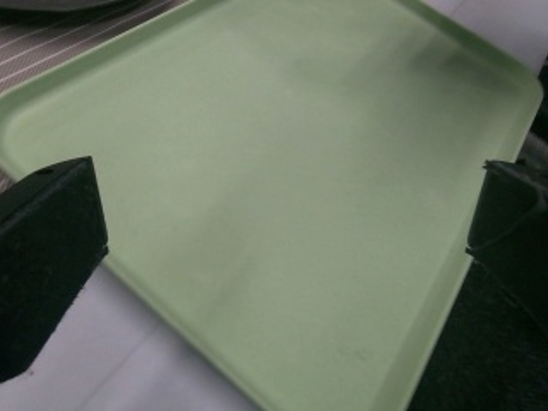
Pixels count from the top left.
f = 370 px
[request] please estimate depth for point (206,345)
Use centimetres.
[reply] Depth: 17.3 centimetres.
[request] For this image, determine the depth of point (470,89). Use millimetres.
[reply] 331 millimetres from the camera.
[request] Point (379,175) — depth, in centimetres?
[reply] Approximately 25.5 centimetres.
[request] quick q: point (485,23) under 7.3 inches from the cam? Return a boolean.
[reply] false
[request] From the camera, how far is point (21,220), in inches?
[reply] 2.4 inches, roughly.
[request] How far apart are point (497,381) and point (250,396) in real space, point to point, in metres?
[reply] Straight line: 0.152 metres.
